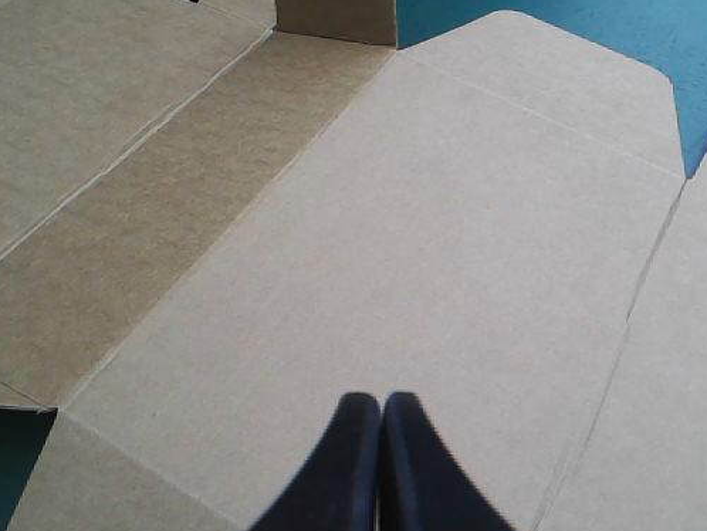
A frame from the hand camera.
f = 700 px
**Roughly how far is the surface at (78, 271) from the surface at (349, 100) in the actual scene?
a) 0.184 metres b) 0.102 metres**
a) 0.184 metres

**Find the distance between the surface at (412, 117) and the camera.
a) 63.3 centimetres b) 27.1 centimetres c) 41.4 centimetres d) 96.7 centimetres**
c) 41.4 centimetres

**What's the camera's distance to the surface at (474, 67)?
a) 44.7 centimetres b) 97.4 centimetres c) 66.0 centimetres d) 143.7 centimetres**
a) 44.7 centimetres

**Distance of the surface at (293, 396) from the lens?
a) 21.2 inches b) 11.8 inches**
b) 11.8 inches

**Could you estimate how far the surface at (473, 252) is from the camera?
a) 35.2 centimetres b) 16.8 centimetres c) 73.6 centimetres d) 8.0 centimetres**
a) 35.2 centimetres

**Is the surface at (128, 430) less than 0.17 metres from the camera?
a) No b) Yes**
a) No

